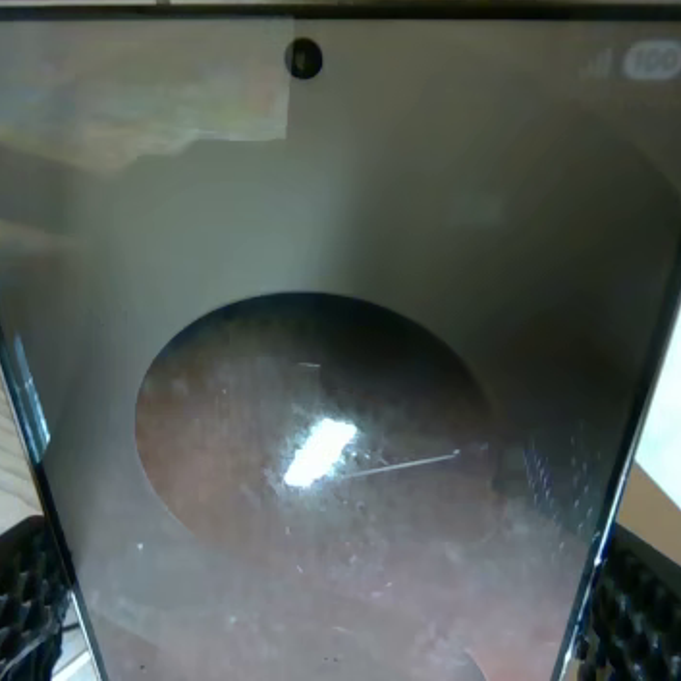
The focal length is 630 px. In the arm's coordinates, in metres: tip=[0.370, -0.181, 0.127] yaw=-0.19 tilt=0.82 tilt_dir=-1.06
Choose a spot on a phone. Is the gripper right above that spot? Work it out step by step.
Phone: pixel (323, 354)
Spot straight below the gripper: (321, 556)
Gap right in the image ≈ 0.011 m
Gap up in the image ≈ 0.030 m
Image right, in the arm's axes = (cos(yaw), sin(yaw)) = (cos(-0.19), sin(-0.19)) = (0.982, -0.189)
Image up, in the arm's axes = (-sin(yaw), cos(yaw)) = (0.189, 0.982)
Move = gap right * image right + gap up * image up = 0.011 * (0.982, -0.189) + 0.030 * (0.189, 0.982) = (0.016, 0.027) m
Goal = tip + move = (0.370, -0.181) + (0.016, 0.027) = (0.386, -0.154) m
Length of the move = sqrt(0.016^2 + 0.027^2) = 0.031 m
Lined up (within 0.02 m)? 0.031 >= 0.02, so no
